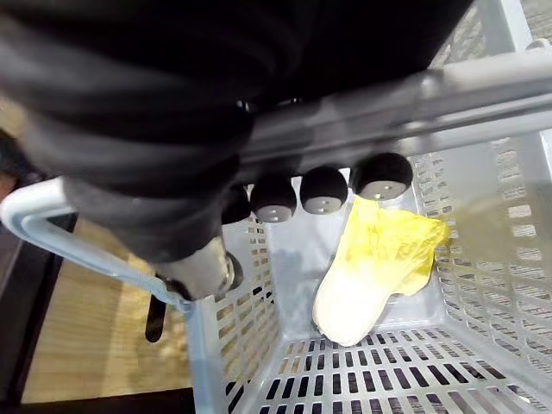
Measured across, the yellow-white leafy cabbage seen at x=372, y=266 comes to 0.097 m.
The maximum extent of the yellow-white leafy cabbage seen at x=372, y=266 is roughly 0.162 m.
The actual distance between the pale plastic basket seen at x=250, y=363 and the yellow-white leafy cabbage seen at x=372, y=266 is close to 0.163 m.
